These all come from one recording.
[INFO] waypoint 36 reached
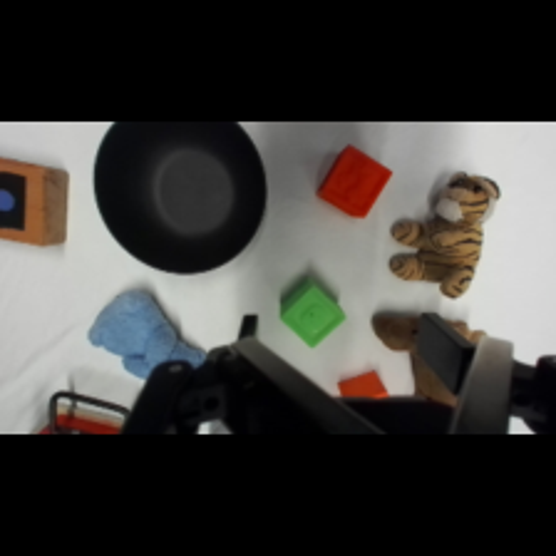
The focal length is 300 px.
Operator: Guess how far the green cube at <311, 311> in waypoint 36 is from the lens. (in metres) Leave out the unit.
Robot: 0.349
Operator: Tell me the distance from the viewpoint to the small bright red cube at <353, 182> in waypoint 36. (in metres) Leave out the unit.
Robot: 0.317
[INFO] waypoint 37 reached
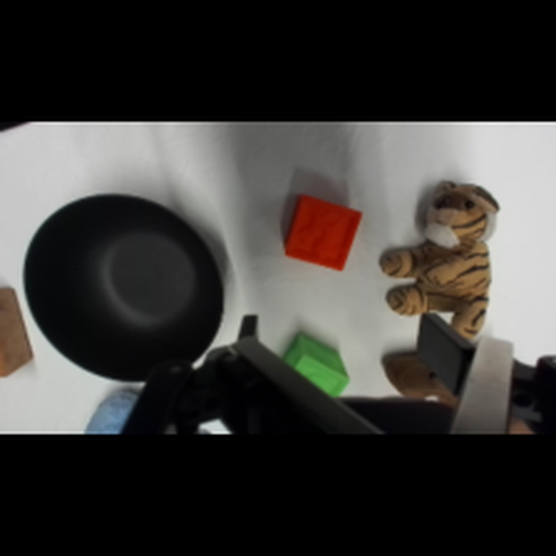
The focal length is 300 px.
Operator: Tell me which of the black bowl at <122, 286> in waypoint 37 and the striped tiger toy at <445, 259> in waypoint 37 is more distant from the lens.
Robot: black bowl
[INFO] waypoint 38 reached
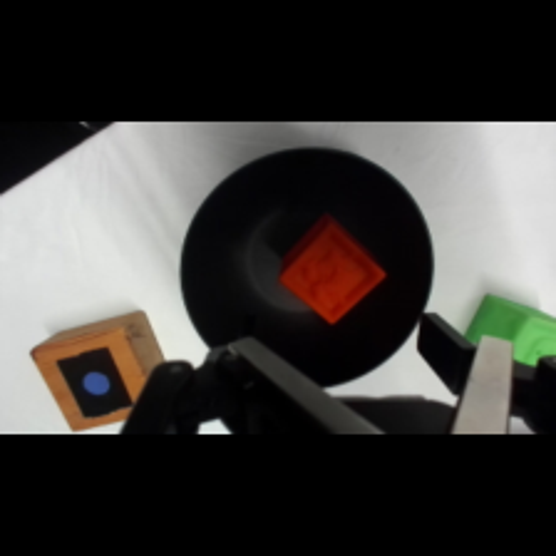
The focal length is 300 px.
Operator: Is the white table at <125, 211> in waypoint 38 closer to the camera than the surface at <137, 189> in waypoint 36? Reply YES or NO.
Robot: YES
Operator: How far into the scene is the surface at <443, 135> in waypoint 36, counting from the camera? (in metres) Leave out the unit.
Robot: 0.354
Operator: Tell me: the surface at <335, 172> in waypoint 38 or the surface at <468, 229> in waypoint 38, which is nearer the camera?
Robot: surface at <335, 172> in waypoint 38
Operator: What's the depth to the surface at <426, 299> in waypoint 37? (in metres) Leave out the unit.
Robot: 0.307
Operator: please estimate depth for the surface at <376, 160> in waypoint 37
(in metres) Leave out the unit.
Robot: 0.293
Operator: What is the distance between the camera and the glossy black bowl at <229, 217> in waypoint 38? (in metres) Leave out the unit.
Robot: 0.225
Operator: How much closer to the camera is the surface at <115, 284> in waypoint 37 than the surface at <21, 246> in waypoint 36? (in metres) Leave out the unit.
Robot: 0.054
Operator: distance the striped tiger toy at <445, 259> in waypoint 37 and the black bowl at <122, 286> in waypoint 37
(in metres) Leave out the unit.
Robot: 0.322
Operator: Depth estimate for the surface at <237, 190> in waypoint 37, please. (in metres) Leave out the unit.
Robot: 0.299
